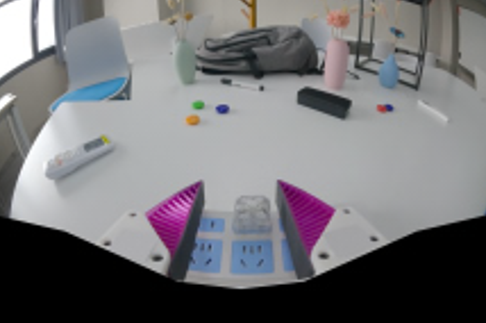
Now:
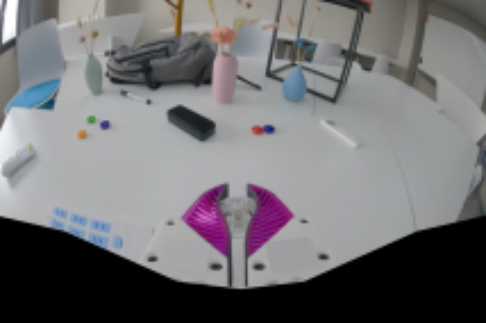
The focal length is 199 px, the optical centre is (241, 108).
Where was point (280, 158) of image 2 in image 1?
[408, 130]
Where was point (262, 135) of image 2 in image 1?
[386, 113]
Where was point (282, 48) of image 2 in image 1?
hidden
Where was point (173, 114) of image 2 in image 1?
[305, 95]
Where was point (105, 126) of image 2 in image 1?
[222, 110]
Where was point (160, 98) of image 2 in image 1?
[271, 86]
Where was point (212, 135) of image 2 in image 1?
[349, 113]
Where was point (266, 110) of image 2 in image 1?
[375, 94]
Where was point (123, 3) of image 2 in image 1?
[176, 10]
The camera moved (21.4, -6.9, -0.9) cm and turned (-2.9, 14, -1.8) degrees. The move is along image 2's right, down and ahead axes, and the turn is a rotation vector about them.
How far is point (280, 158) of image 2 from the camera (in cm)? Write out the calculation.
Match in image 1: (408, 130)
Lens distortion: too large to triangulate
Depth by eye ~ 44.5 cm
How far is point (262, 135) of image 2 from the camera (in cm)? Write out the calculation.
Match in image 1: (386, 113)
Lens distortion: too large to triangulate
Depth by eye ~ 51.6 cm
